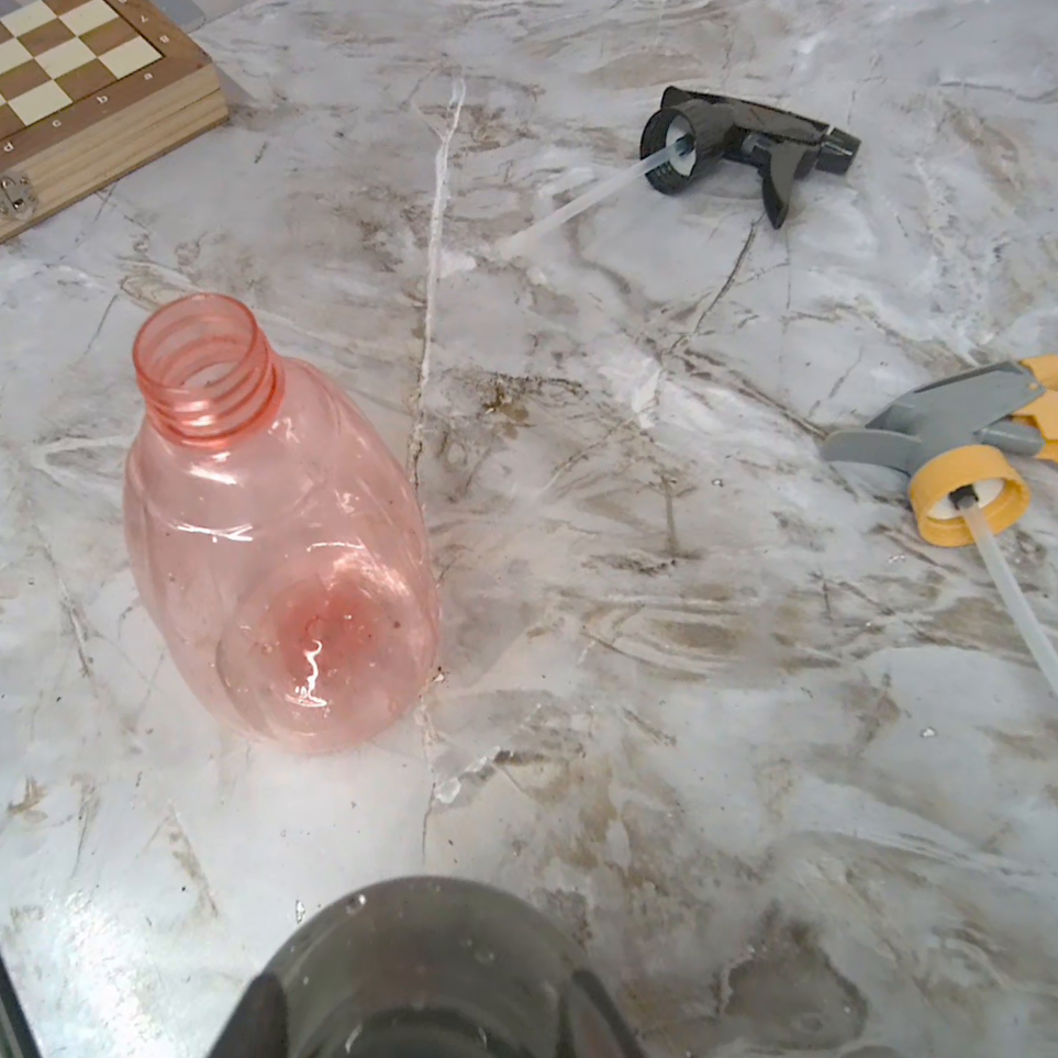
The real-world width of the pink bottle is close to 0.072 m.
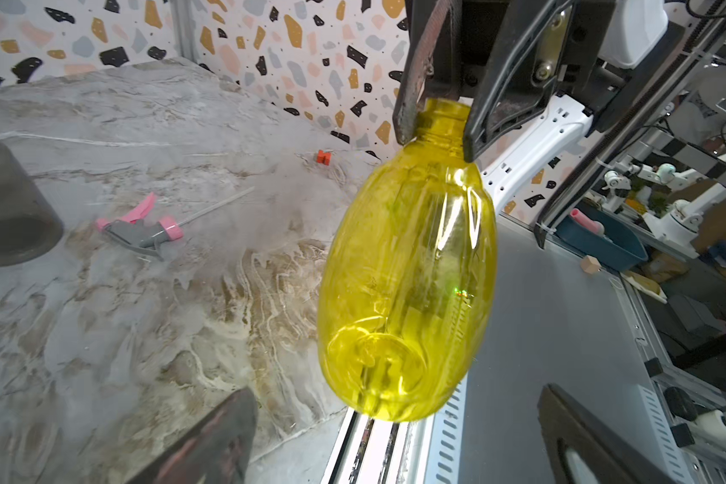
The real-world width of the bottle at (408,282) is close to 0.076 m.
